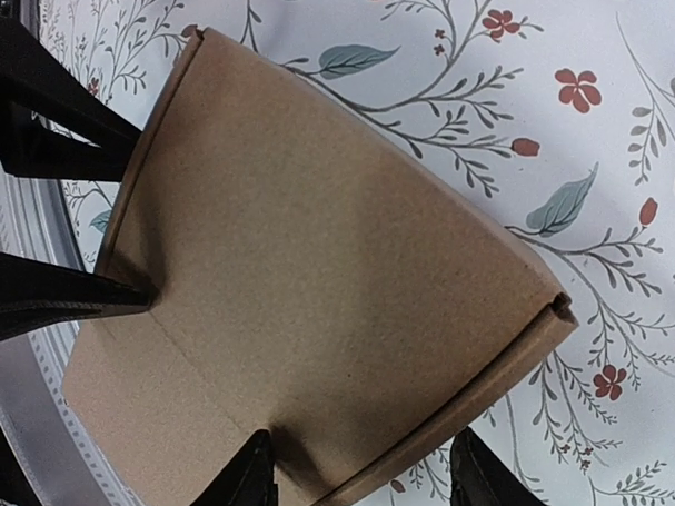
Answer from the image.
Q1. Could you work out how far sideways the hand needs to shift to line up with the flowered table cloth at <557, 102>?
Options: 67mm to the right | 67mm to the left
A1. 67mm to the right

Q2. how much to move the arm left or right and up or down so it lines up with the cardboard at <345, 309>
Options: 4mm to the left, then 42mm down | 4mm to the left, then 42mm up
A2. 4mm to the left, then 42mm up

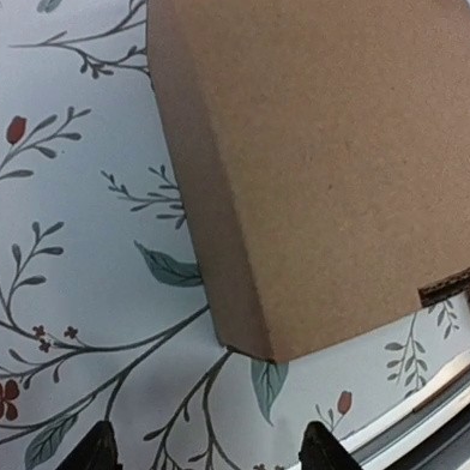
Q3. Could you work out how far sideways the hand needs to shift to line up with the flowered table cloth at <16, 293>?
Options: 66mm to the right | 66mm to the left
A3. 66mm to the left

Q4. how much to move the arm left or right and up or down so it lines up with the cardboard at <362, 176>
Options: 32mm to the left, then 63mm up | 32mm to the left, then 63mm down | 32mm to the right, then 63mm up | 32mm to the right, then 63mm down
A4. 32mm to the right, then 63mm up

